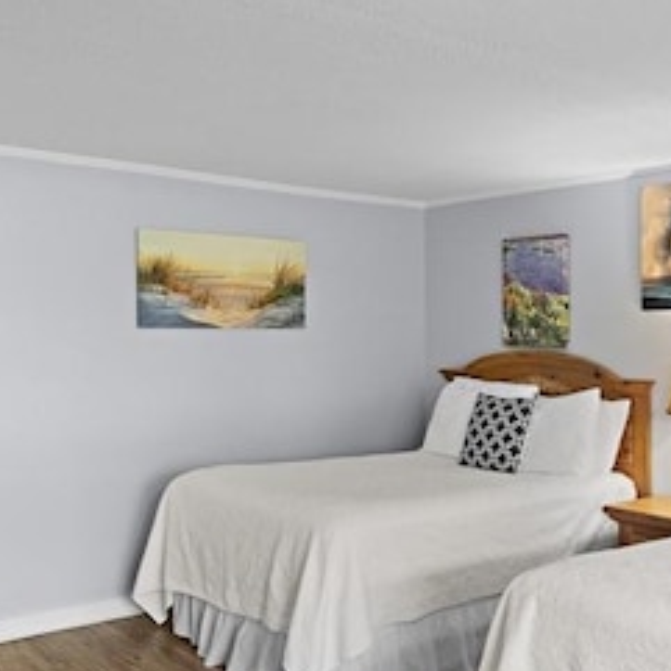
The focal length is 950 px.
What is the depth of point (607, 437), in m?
4.641
